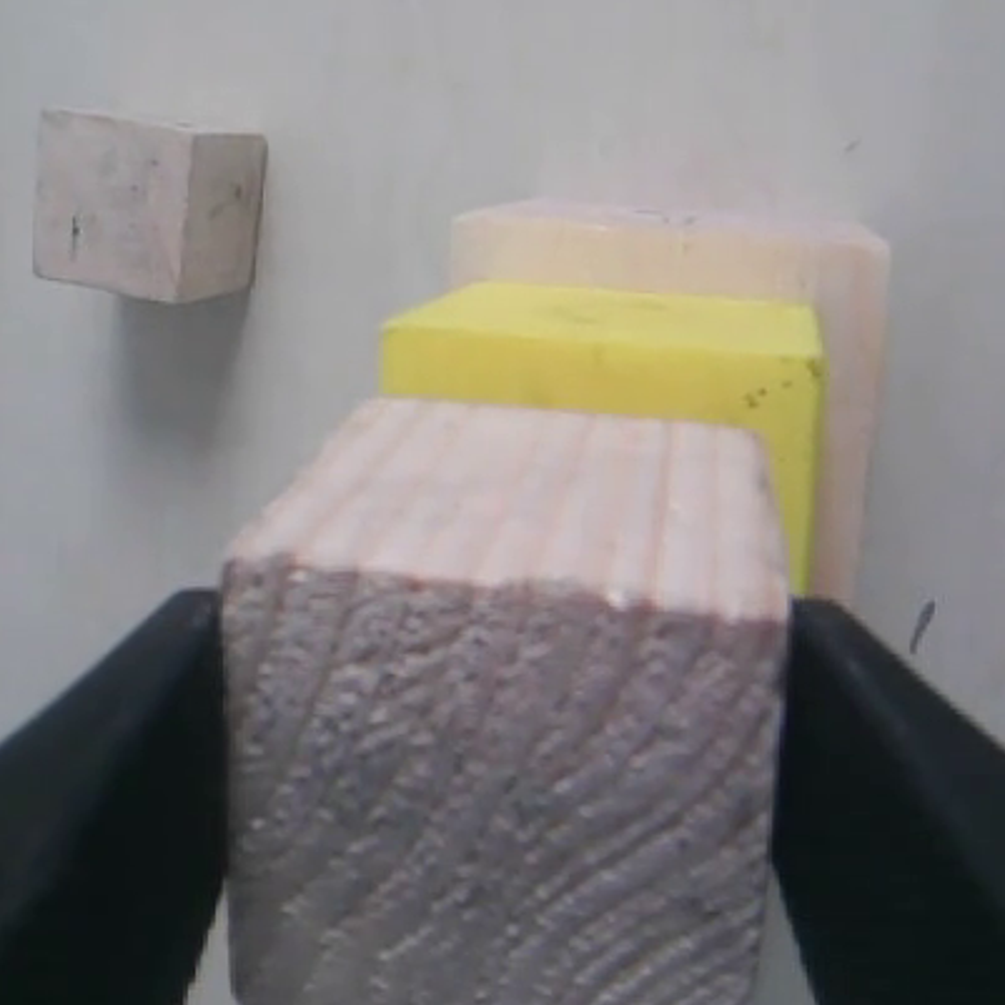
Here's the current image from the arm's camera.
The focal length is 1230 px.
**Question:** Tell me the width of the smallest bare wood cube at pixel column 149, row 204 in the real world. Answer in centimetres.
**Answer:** about 5.3 cm

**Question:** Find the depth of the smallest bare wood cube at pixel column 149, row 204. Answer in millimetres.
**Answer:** about 281 mm

